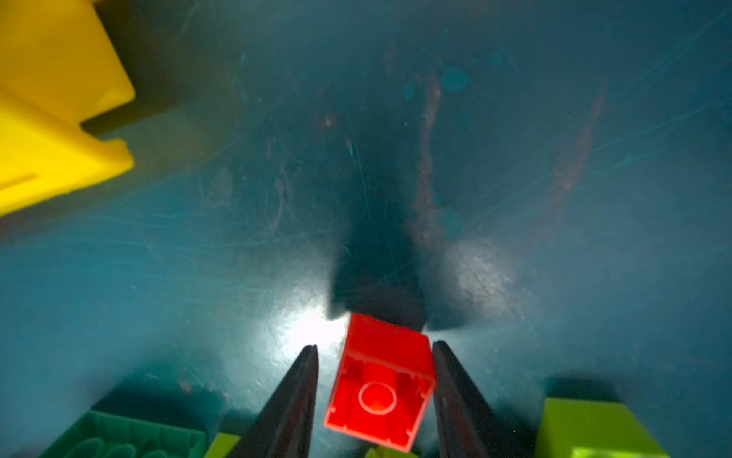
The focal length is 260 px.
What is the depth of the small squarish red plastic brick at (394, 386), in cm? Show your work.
Real size ≈ 3.1 cm
Opposite edges: (338, 369), (430, 397)
Apparent size = √((430 − 338)² + (397 − 369)²) = 96 px
Depth = focal length × real size ÷ apparent size = 260 × 3.1 ÷ 96 = 8.4 cm
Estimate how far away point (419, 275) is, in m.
0.10
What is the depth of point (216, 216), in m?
0.10
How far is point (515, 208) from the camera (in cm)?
9.3
